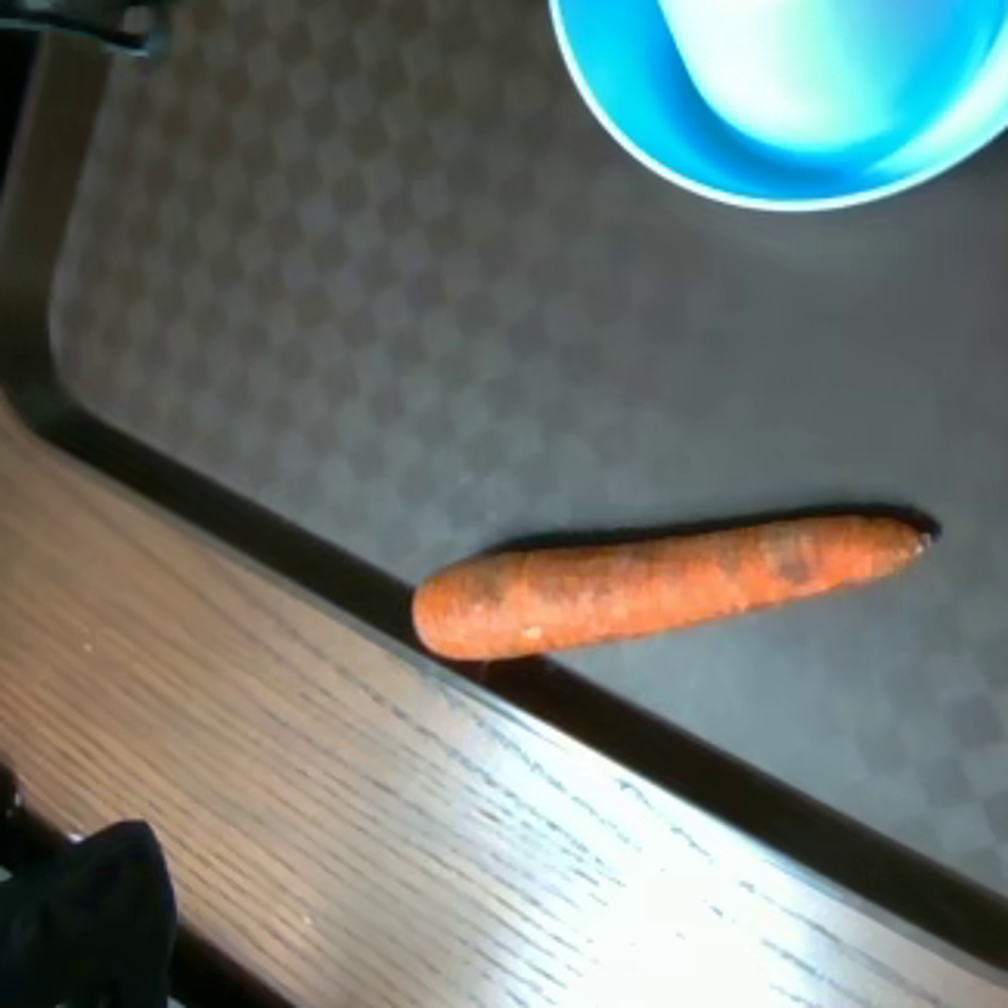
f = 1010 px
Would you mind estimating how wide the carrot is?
22 mm

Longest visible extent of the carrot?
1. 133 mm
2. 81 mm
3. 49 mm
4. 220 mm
1

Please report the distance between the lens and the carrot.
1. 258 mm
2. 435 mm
1

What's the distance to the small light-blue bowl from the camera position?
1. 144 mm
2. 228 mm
2

